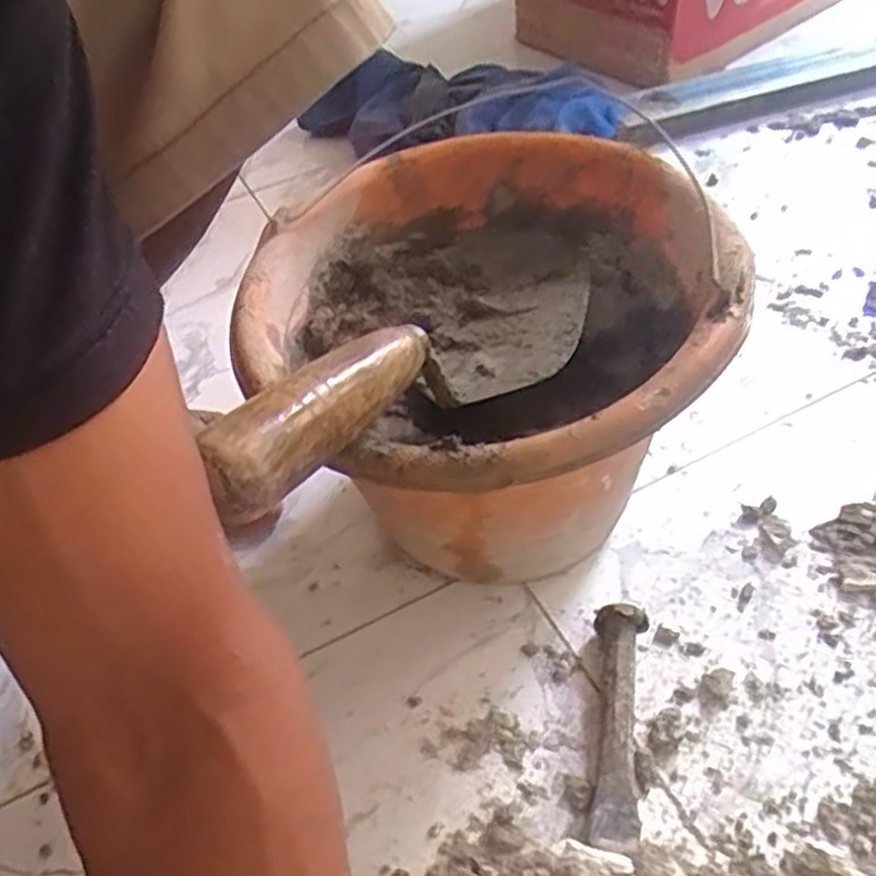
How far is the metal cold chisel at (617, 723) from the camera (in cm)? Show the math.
Opposite edges: (634, 604), (600, 866)
True size ≈ 12.9 cm
Size in the image = √((634 − 600)² + (866 − 604)²) = 264 px
Focal length ≈ 800 px
Distance = focal length × true size / size in the image = 800 × 12.9 / 264 = 39.1 cm
